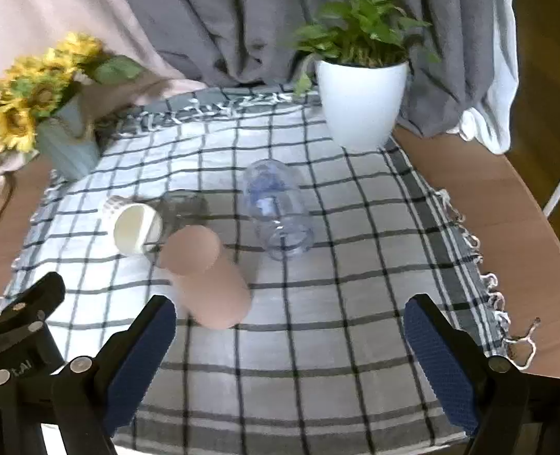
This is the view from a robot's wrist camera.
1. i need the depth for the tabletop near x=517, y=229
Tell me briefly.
Its depth is about 36.5 centimeters.
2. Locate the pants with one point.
I'd need a view that shows the pants, and this one doesn't.
